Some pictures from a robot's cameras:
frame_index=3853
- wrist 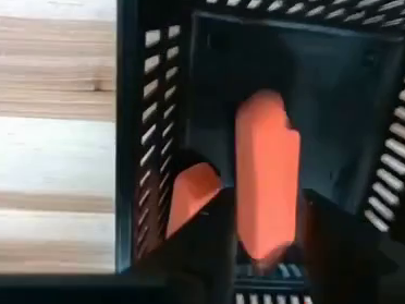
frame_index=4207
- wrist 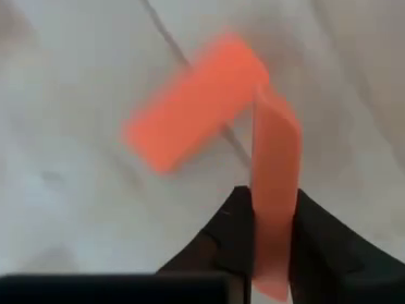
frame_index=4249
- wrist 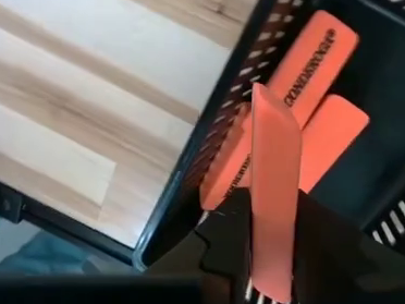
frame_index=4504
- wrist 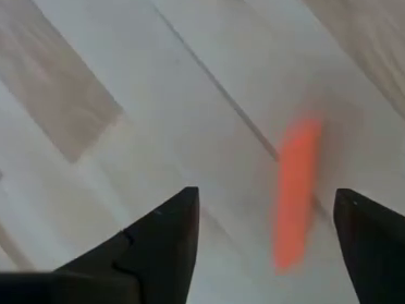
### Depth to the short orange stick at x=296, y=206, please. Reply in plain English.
It's roughly 0.144 m from the lens.

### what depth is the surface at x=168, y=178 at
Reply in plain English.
About 0.166 m from the camera.

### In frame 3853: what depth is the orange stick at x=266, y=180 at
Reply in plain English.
Looks like 0.106 m.

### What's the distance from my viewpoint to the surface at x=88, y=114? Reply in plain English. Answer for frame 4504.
Depth: 0.174 m.

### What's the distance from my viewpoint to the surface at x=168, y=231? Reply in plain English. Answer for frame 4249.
About 0.163 m from the camera.

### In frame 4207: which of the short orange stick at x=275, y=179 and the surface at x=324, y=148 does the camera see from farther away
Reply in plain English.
The surface at x=324, y=148 is the more distant one.

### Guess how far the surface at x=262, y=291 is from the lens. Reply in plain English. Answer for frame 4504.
Looks like 0.162 m.

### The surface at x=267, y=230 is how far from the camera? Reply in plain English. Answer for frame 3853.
Roughly 0.106 m from the viewpoint.

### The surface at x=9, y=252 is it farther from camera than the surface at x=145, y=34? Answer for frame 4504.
yes

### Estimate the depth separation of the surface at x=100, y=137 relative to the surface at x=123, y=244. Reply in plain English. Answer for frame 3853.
Depth difference is 0.044 m.

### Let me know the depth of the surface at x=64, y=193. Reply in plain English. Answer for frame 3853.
Somewhere near 0.159 m.

